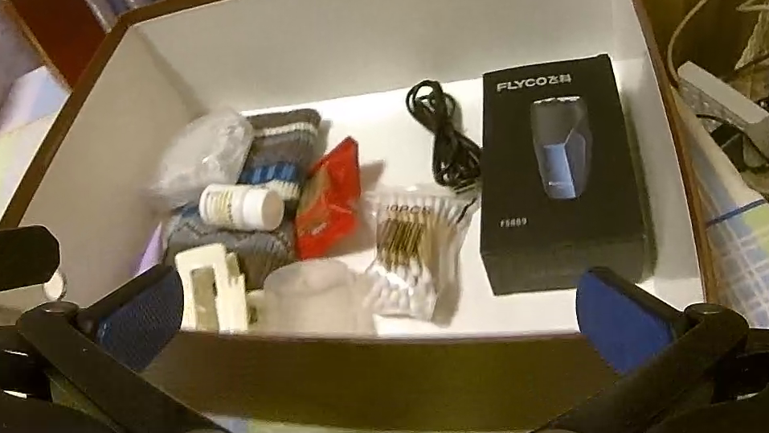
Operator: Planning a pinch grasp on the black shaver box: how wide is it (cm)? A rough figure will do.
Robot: 8
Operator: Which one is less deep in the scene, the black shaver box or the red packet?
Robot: black shaver box
